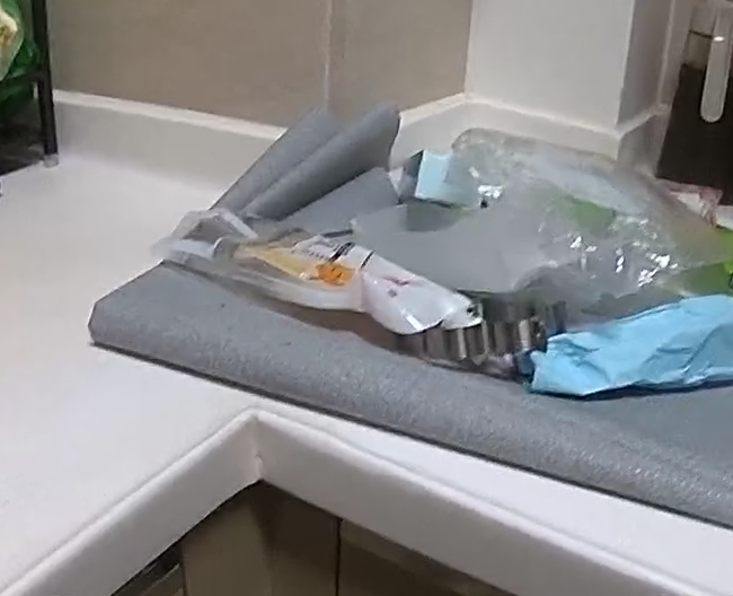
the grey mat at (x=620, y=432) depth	14.4 in
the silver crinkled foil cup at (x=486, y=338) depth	16.2 in
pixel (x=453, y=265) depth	18.2 in
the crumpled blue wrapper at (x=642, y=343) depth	16.0 in
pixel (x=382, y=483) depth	14.6 in
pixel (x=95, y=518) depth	13.2 in
